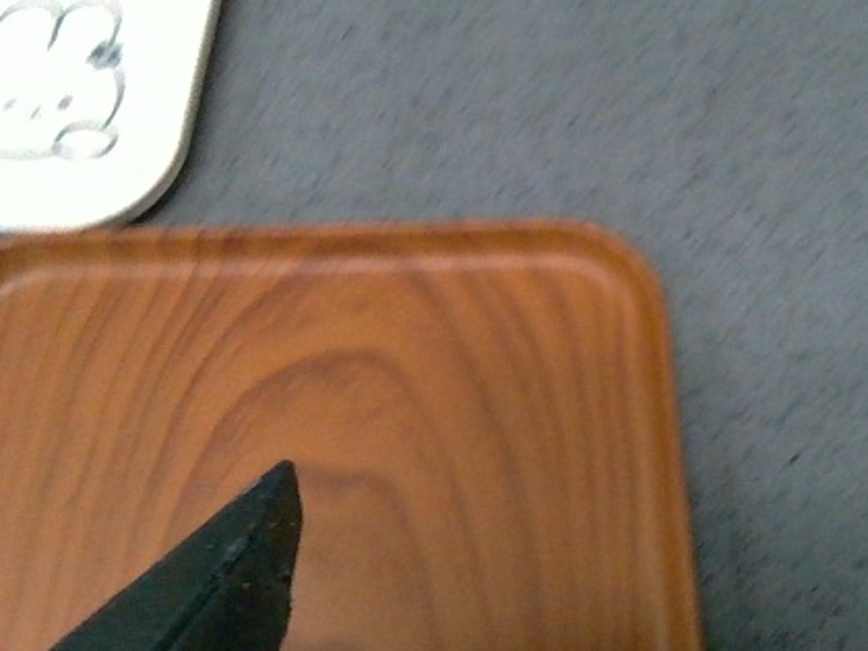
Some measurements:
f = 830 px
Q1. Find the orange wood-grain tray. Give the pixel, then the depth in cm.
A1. x=275, y=393, 23.6 centimeters

